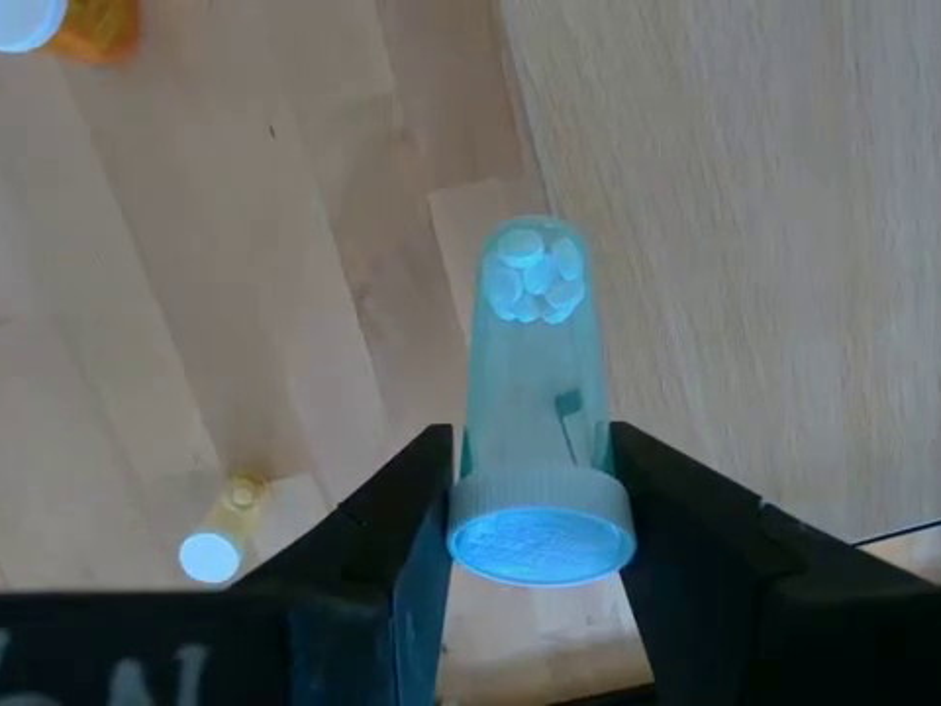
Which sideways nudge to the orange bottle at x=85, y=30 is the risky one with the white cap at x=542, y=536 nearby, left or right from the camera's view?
right

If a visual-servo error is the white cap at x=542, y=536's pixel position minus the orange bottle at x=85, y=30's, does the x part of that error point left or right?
right

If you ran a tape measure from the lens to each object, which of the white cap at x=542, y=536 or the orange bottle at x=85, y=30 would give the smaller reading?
the white cap

